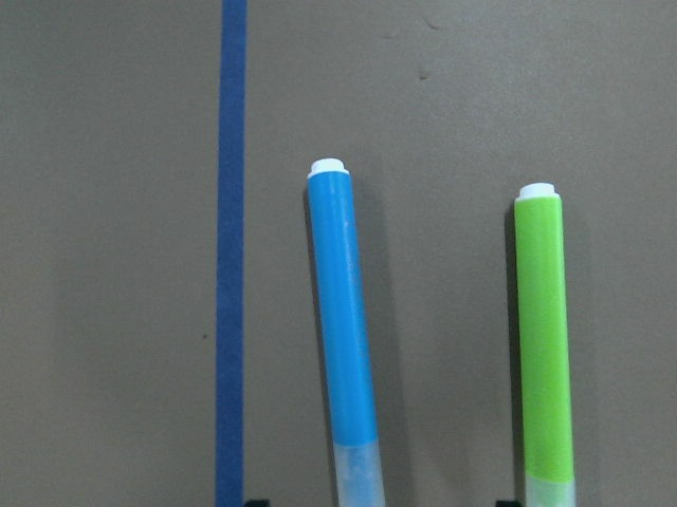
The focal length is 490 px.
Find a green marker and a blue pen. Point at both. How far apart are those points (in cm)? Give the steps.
Green marker: pixel (540, 238), depth ≈ 16.4 cm
Blue pen: pixel (330, 187), depth ≈ 17.1 cm
Difference across the image ≈ 7.3 cm
Depth difference = 17.1 - 16.4 = 0.7 cm
Total distance = √(difference across the image² + depth difference²) = √(7.3² + 0.7²) = 7.3 cm
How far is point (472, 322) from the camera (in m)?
0.17
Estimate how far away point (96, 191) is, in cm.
18.8
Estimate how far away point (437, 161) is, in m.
0.18
